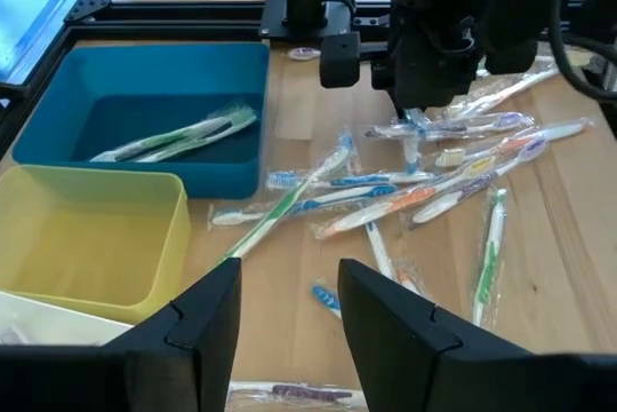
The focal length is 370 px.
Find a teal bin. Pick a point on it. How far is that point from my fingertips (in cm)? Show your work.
Where the fingertips would meet: at (289, 274), depth ≈ 11.0 cm
Teal bin: at (128, 92), depth ≈ 50.0 cm
Ahead = object depth - fingertip depth = 50.0 - 11.0 = 39.0 cm
Right of the fingertips ≈ -18.1 cm
Down from the fingertips ≈ -17.8 cm
Distance = √(ahead² + right² + down²) = √(39.0² + (-18.1)² + (-17.8)²) = 46.5 cm
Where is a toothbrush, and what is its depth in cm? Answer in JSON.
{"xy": [478, 167], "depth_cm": 38.1}
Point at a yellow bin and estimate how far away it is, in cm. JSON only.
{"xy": [74, 242], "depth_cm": 38.4}
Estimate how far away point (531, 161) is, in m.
0.392
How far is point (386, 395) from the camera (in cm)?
7.5
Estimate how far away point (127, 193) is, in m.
0.380
